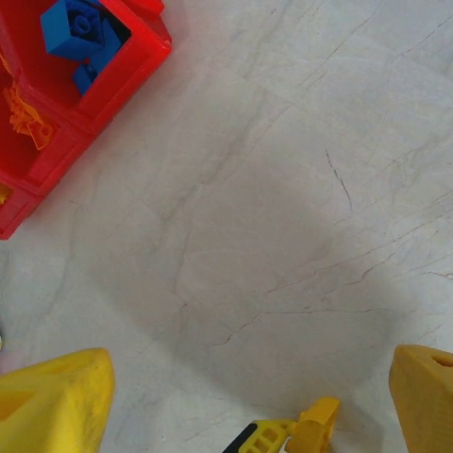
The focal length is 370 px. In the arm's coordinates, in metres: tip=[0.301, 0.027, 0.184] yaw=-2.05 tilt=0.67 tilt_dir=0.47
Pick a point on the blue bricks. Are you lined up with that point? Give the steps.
Blue bricks: at (79, 28)
Where the gripper would land if it went straight down: (396, 260)
Error right in the picture ≈ -0.246 m
Error up in the picture ≈ 0.185 m
Picture right, in the arm's axes = (cos(yaw), sin(yaw)) = (cos(-2.05), sin(-2.05)) = (-0.461, -0.887)
Picture up, in the arm's axes = (-sin(yaw), cos(yaw)) = (0.887, -0.461)
Move = error right * picture right + error up * picture up = -0.246 * (-0.461, -0.887) + 0.185 * (0.887, -0.461) = (0.278, 0.133) m
Target = tip + move = (0.301, 0.027) + (0.278, 0.133) = (0.579, 0.160) m
Length of the move = sqrt(0.278^2 + 0.133^2) = 0.308 m
Lined up (within 0.02 m)? 0.308 >= 0.02, so no
